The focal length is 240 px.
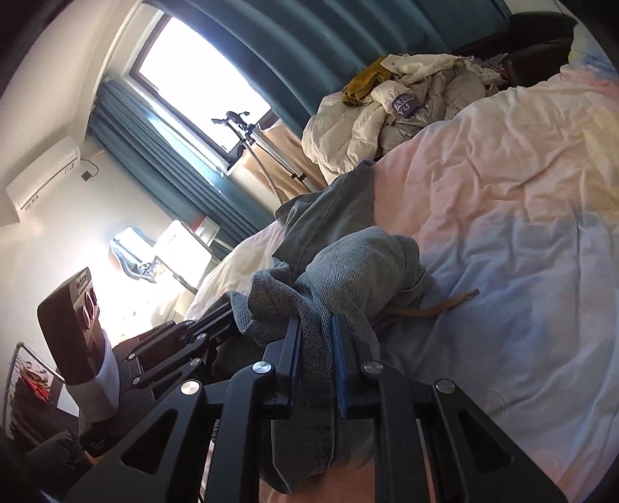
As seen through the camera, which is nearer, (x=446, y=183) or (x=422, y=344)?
(x=422, y=344)

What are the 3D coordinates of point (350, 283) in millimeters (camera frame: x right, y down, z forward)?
(21, 14, 142)

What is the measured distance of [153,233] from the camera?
164.4 cm

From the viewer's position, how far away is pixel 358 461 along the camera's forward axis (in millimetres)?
159

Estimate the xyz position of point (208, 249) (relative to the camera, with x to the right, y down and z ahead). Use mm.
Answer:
(-691, -69, 1436)

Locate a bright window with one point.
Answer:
(201,81)

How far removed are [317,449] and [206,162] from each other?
183.0 centimetres

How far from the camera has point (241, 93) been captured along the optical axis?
49.57 inches

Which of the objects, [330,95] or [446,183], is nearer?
[446,183]

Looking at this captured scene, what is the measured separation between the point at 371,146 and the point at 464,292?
2.483 feet

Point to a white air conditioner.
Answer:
[43,178]

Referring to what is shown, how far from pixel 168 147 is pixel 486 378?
1953 mm

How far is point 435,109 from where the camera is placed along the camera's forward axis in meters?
0.639

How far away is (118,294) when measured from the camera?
1237 millimetres

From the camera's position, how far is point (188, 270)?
1.253 meters

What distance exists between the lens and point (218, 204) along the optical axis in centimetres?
168.9

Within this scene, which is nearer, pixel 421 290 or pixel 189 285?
pixel 421 290

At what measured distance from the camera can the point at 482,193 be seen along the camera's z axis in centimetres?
24.4

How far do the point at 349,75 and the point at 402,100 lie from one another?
0.585 m
